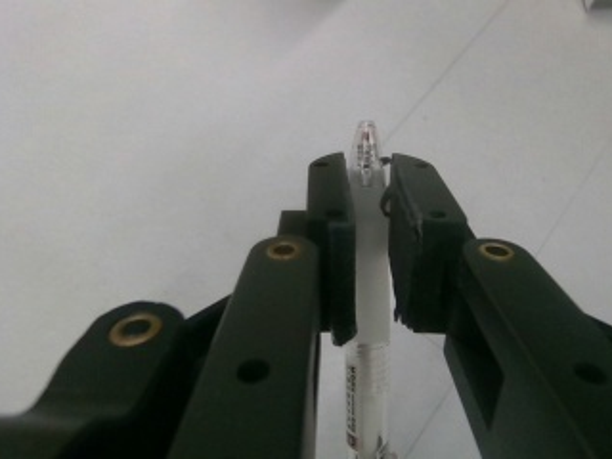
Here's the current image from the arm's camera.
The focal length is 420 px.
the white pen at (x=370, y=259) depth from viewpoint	10 centimetres
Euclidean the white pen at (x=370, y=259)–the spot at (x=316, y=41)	19 centimetres
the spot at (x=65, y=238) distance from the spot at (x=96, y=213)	2 centimetres
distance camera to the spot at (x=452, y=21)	24 centimetres
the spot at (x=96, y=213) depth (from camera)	22 centimetres
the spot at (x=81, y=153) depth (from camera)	23 centimetres
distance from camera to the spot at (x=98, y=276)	21 centimetres
